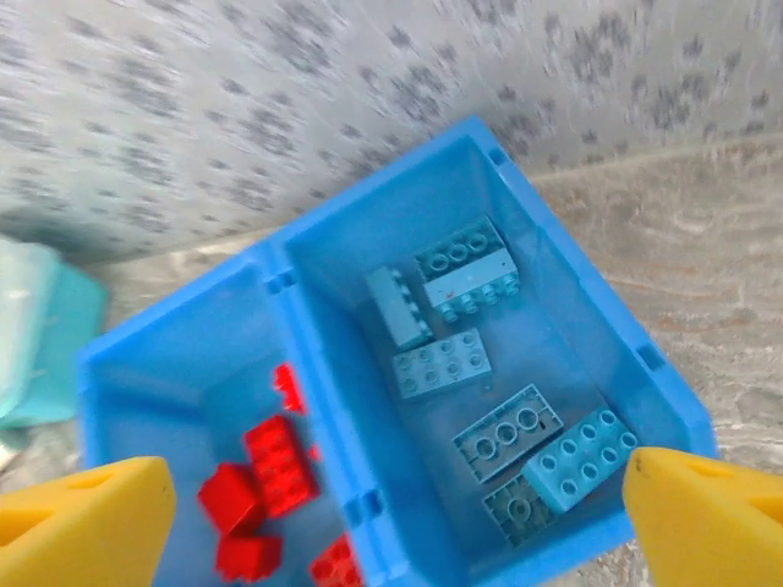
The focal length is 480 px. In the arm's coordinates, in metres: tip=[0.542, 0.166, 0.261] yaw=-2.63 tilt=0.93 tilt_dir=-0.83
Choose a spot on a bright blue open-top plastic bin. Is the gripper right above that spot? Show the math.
Bright blue open-top plastic bin: pixel (178, 379)
Going straight down, the gripper lands at: (509, 505)
Gap right in the picture ≈ -0.239 m
Gap up in the picture ≈ 0.095 m
Picture right, in the arm's axes = (cos(yaw), sin(yaw)) = (cos(-2.63), sin(-2.63)) = (-0.872, -0.490)
Picture up, in the arm's axes = (-sin(yaw), cos(yaw)) = (0.490, -0.872)
Move = gap right · picture right + gap up · picture up = -0.239 · (-0.872, -0.490) + 0.095 · (0.490, -0.872) = (0.255, 0.034) m
Goal = tip + move = (0.542, 0.166) + (0.255, 0.034) = (0.797, 0.200) m
Length of the move = √(0.255² + 0.034²) = 0.257 m
Lined up (within 0.02 m)? 0.257 ≥ 0.02, so no
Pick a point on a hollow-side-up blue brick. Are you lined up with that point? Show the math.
Hollow-side-up blue brick: pixel (515, 506)
Going straight down, the gripper lands at: (509, 505)
Gap right in the picture ≈ 0.003 m
Gap up in the picture ≈ -0.002 m
Picture right, in the arm's axes = (cos(yaw), sin(yaw)) = (cos(-2.63), sin(-2.63)) = (-0.872, -0.490)
Picture up, in the arm's axes = (-sin(yaw), cos(yaw)) = (0.490, -0.872)
Move = gap right · picture right + gap up · picture up = 0.003 · (-0.872, -0.490) + (-0.002) · (0.490, -0.872) = (-0.004, 0.000) m
Goal = tip + move = (0.542, 0.166) + (-0.004, 0.000) = (0.538, 0.166) m
Length of the move = √((-0.004)² + 0.000²) = 0.004 m
Lined up (within 0.02 m)? 0.004 < 0.02, so yes
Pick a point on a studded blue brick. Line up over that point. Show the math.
Studded blue brick: pixel (571, 465)
Going straight down, the gripper lands at: (509, 505)
Gap right in the picture ≈ 0.038 m
Gap up in the picture ≈ 0.019 m
Picture right, in the arm's axes = (cos(yaw), sin(yaw)) = (cos(-2.63), sin(-2.63)) = (-0.872, -0.490)
Picture up, in the arm's axes = (-sin(yaw), cos(yaw)) = (0.490, -0.872)
Move = gap right · picture right + gap up · picture up = 0.038 · (-0.872, -0.490) + 0.019 · (0.490, -0.872) = (-0.024, -0.035) m
Goal = tip + move = (0.542, 0.166) + (-0.024, -0.035) = (0.518, 0.131) m
Length of the move = √((-0.024)² + (-0.035)²) = 0.042 m
Lined up before the move (within 0.02 m)? 0.042 ≥ 0.02, so no
